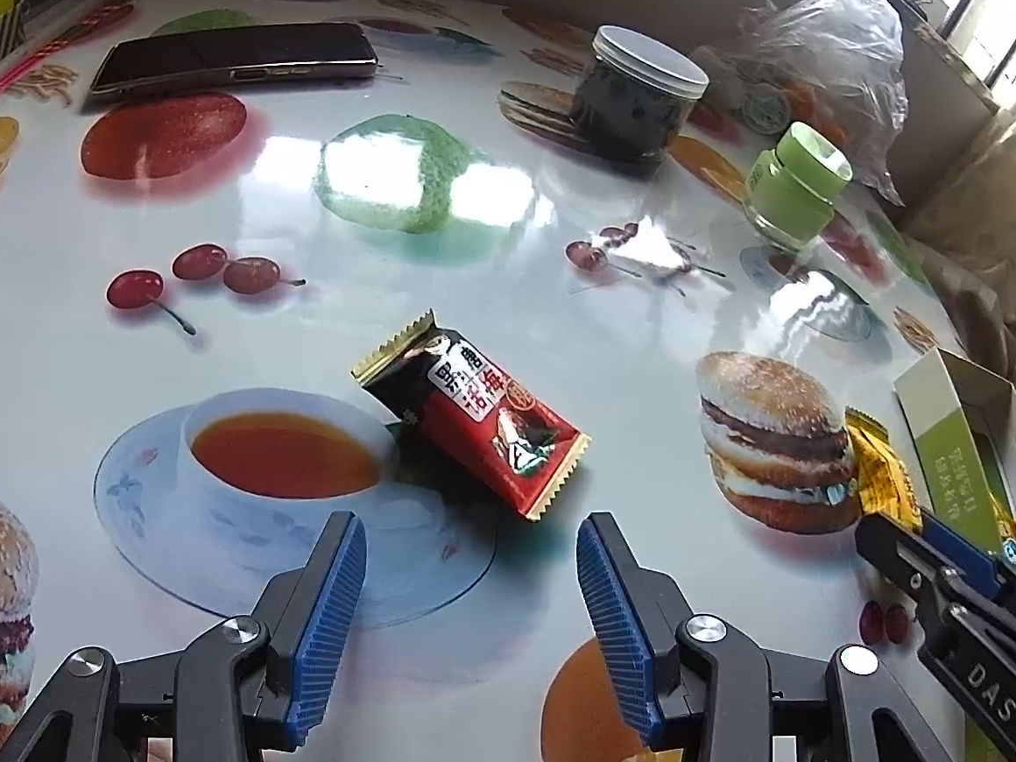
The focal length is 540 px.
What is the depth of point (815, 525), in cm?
17.0
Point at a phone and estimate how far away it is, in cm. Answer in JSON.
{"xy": [233, 60], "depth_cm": 22.9}
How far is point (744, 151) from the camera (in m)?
0.348
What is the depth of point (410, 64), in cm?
28.2
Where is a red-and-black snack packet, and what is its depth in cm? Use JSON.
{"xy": [470, 414], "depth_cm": 14.0}
